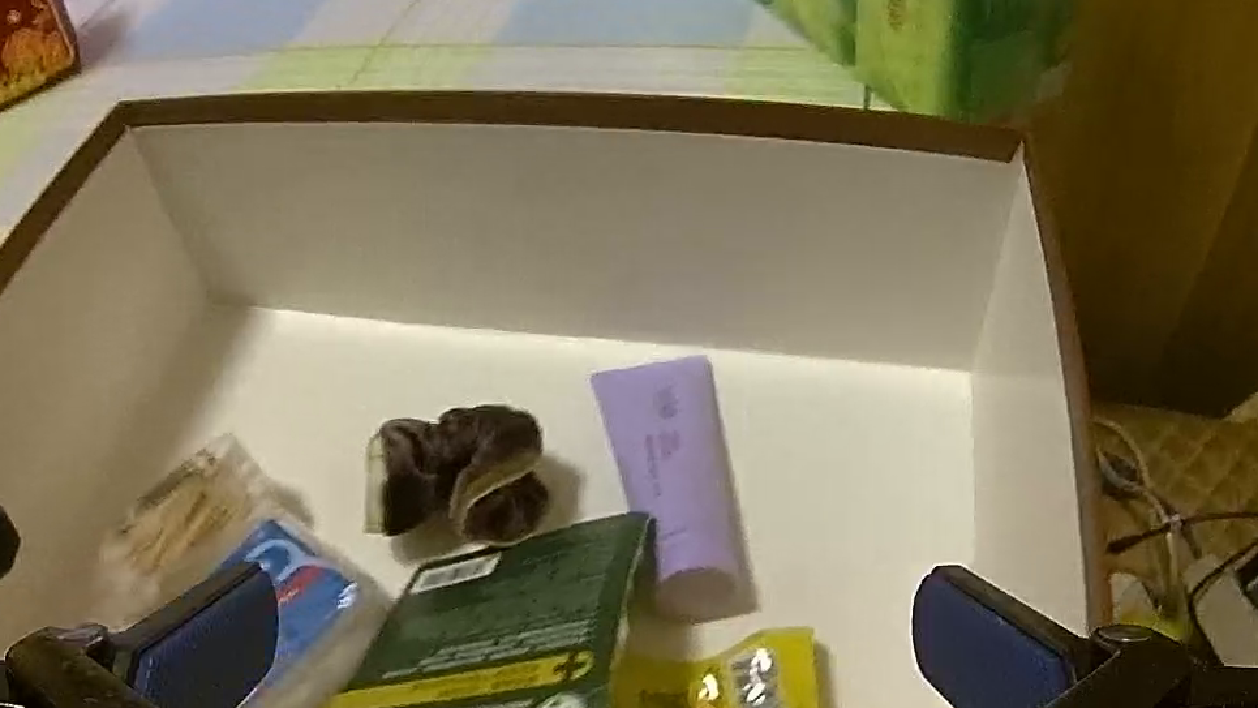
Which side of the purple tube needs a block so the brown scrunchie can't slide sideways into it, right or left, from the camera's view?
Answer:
Left.
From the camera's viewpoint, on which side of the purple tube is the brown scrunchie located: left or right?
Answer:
Left.
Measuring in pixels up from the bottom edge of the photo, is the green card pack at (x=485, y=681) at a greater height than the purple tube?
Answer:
No.
